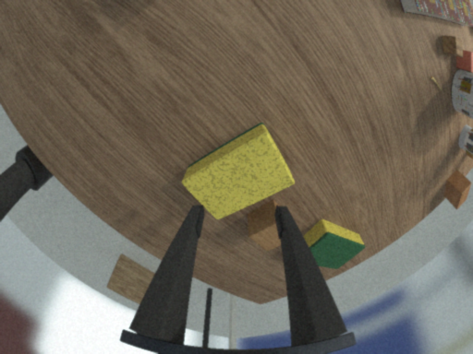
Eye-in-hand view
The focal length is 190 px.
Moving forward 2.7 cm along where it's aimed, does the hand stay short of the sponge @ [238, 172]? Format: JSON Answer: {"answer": true}
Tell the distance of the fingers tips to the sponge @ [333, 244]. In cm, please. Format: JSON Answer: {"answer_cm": 20.6}
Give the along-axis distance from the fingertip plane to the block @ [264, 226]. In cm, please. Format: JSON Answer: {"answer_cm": 5.9}
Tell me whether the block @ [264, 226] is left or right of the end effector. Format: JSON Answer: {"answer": "right"}
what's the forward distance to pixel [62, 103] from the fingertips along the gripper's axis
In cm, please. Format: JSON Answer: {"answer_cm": 9.1}
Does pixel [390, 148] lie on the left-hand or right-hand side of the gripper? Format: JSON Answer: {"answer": "right"}
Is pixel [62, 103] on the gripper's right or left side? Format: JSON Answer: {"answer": "left"}
